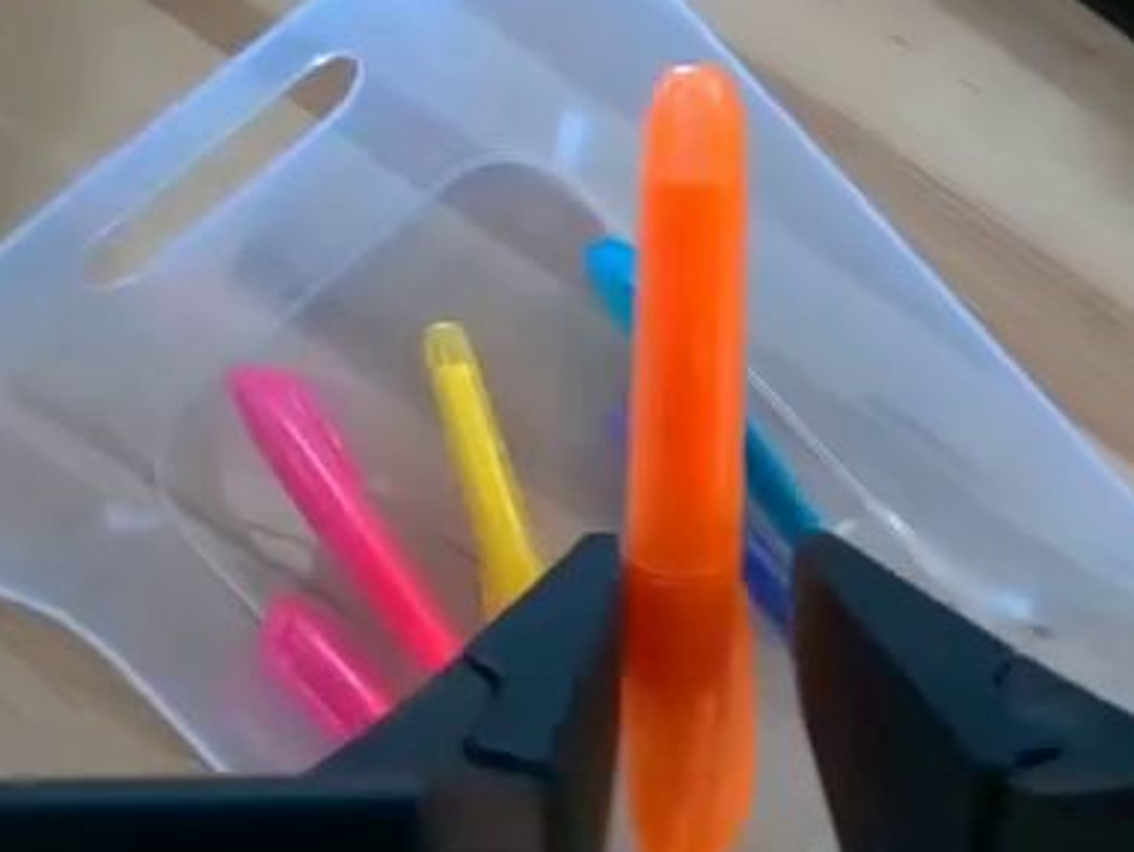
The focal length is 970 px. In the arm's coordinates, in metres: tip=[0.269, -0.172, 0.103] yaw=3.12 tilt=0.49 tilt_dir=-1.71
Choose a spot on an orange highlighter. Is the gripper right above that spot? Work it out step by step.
Orange highlighter: at (687, 687)
Going straight down, the gripper lands at: (715, 569)
Error right in the image ≈ -0.005 m
Error up in the image ≈ -0.011 m
Image right, in the arm's axes = (cos(yaw), sin(yaw)) = (cos(3.12), sin(3.12)) = (-1.000, 0.022)
Image up, in the arm's axes = (-sin(yaw), cos(yaw)) = (-0.022, -1.000)
Move = error right · image right + error up · image up = -0.005 · (-1.000, 0.022) + (-0.011) · (-0.022, -1.000) = (0.005, 0.011) m
Goal = tip + move = (0.269, -0.172) + (0.005, 0.011) = (0.274, -0.161) m
Length of the move = √(0.005² + 0.011²) = 0.012 m
Lined up (within 0.02 m)? 0.012 < 0.02, so yes
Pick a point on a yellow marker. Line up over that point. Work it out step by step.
Yellow marker: at (497, 506)
Going straight down, the gripper lands at: (715, 569)
Error right in the image ≈ -0.031 m
Error up in the image ≈ 0.009 m
Image right, in the arm's axes = (cos(yaw), sin(yaw)) = (cos(3.12), sin(3.12)) = (-1.000, 0.022)
Image up, in the arm's axes = (-sin(yaw), cos(yaw)) = (-0.022, -1.000)
Move = error right · image right + error up · image up = -0.031 · (-1.000, 0.022) + 0.009 · (-0.022, -1.000) = (0.031, -0.010) m
Goal = tip + move = (0.269, -0.172) + (0.031, -0.010) = (0.300, -0.182) m
Length of the move = √(0.031² + (-0.010)²) = 0.033 m
Lined up to begin with (within 0.02 m)? 0.033 ≥ 0.02, so no
